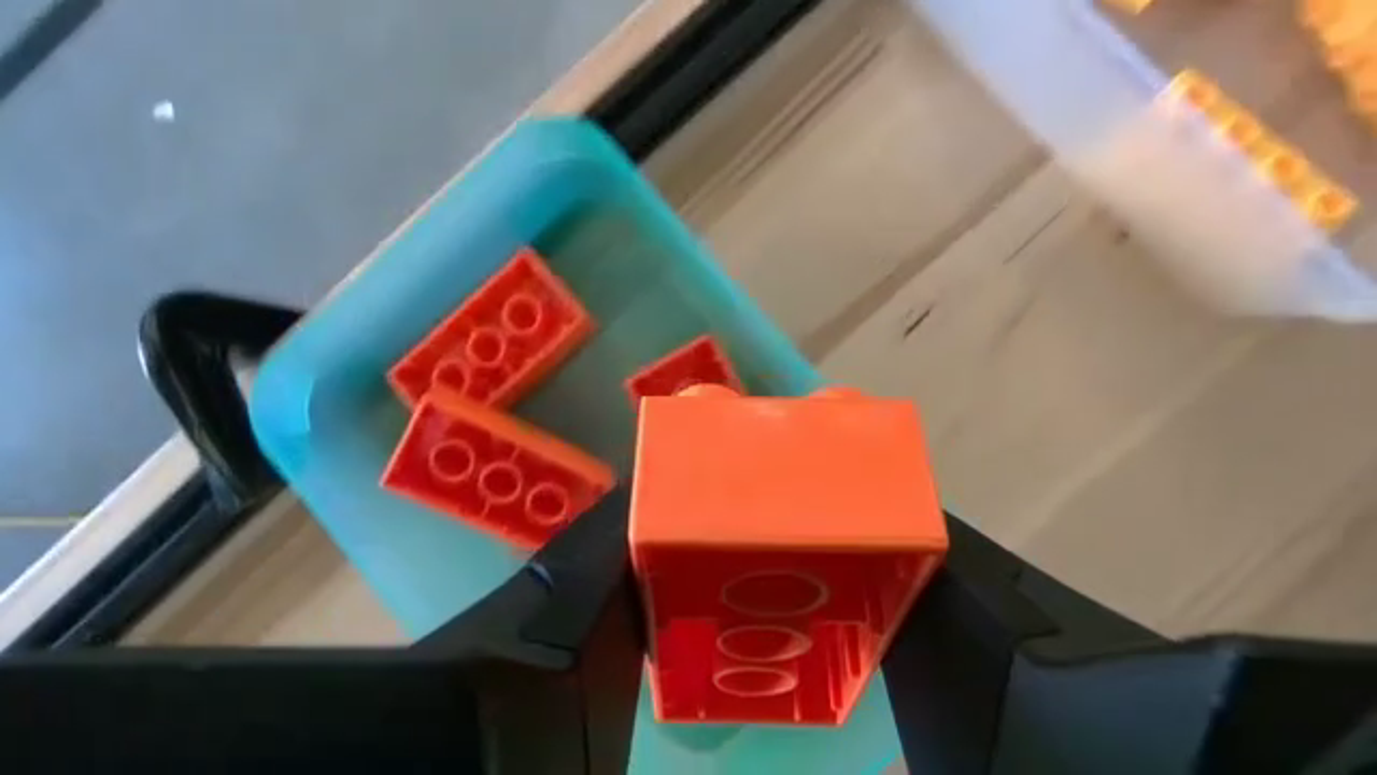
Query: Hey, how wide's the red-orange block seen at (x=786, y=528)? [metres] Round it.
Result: about 0.03 metres
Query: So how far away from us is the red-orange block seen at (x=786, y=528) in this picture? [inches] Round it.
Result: about 3 inches
